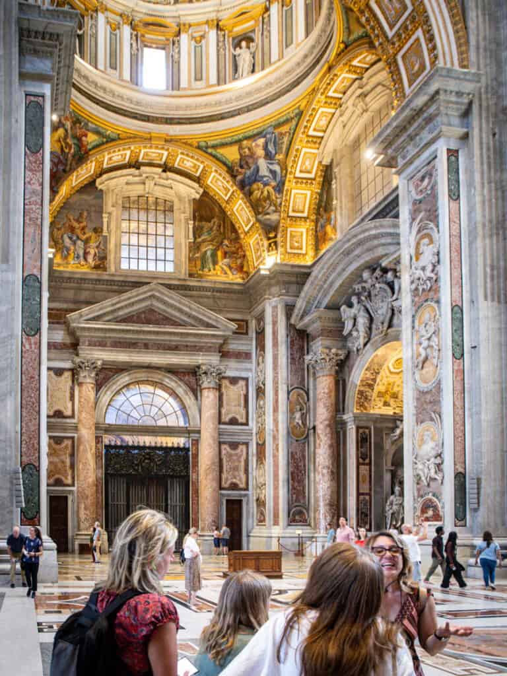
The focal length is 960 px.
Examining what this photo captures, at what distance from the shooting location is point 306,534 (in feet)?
82.1

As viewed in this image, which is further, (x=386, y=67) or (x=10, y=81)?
(x=386, y=67)

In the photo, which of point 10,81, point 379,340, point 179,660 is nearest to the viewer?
point 179,660

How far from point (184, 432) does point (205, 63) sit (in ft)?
33.7

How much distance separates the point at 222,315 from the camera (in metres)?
27.8

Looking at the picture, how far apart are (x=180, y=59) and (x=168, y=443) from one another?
10666 millimetres

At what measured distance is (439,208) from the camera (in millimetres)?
16703

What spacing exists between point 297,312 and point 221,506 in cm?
597

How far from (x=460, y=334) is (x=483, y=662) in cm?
948

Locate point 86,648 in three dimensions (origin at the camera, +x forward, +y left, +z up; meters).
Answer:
(2.77, 0.48, -0.90)

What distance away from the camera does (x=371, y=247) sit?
21.7m

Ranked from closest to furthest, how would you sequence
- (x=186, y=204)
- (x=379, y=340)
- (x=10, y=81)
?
(x=10, y=81)
(x=379, y=340)
(x=186, y=204)

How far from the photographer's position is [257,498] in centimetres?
2659

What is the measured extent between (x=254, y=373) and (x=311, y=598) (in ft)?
83.2

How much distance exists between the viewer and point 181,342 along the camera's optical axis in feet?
88.5

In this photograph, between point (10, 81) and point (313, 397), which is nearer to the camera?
point (10, 81)

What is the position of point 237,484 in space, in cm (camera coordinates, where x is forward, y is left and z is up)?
(2712, 44, -414)

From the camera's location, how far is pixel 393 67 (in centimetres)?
1883

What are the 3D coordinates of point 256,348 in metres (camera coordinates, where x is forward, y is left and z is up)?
(27.55, -0.09, -0.29)

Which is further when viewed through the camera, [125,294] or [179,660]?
[125,294]

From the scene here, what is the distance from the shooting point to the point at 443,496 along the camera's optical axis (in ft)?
52.3

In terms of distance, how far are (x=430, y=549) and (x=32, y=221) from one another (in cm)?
849

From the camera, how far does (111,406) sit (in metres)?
26.6
